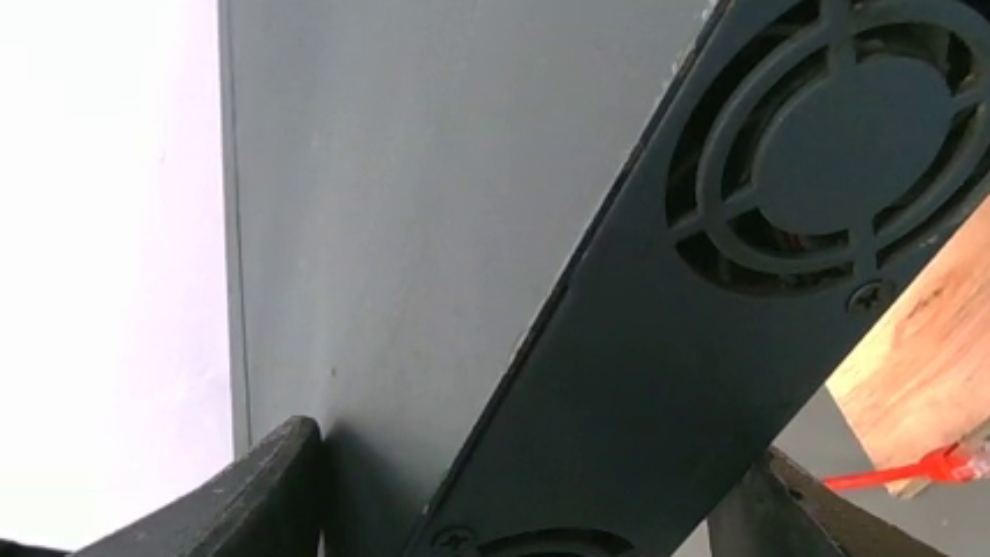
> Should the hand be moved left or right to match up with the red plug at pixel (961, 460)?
right
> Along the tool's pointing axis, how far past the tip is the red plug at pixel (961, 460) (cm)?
11.3 cm
